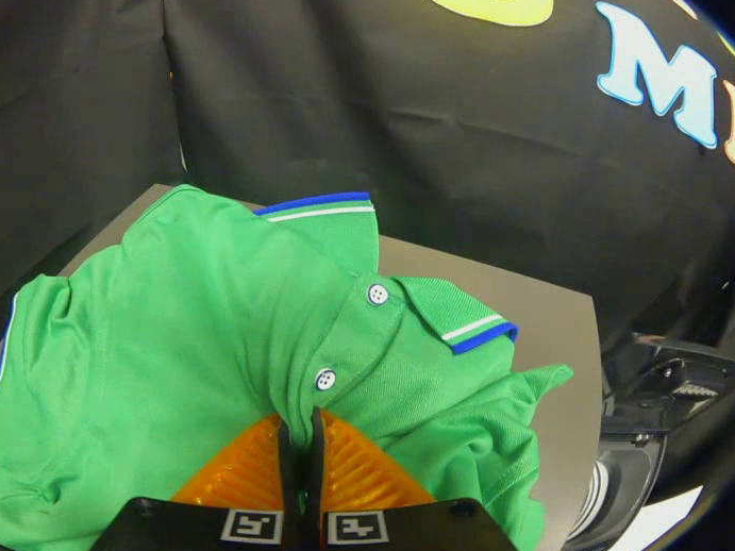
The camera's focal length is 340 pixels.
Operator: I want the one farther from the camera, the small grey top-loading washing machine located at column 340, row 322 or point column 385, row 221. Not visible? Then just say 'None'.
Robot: None
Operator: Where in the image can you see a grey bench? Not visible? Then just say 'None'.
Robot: column 547, row 311
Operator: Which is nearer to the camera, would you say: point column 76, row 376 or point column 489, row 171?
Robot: point column 76, row 376
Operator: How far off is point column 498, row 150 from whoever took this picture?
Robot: 60.3cm
